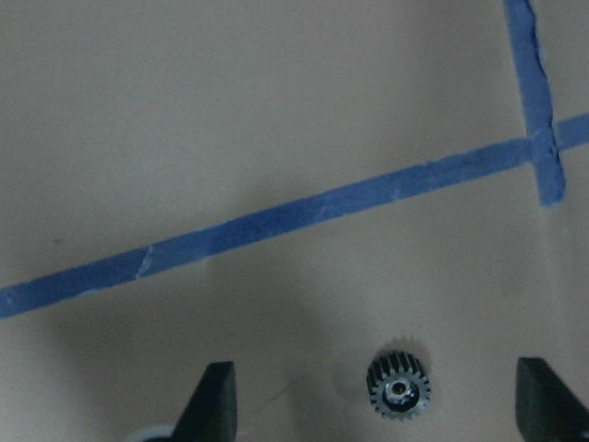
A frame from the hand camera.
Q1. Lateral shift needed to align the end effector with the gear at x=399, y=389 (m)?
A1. right: 0.011 metres

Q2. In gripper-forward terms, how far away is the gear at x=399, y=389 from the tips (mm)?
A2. 16 millimetres

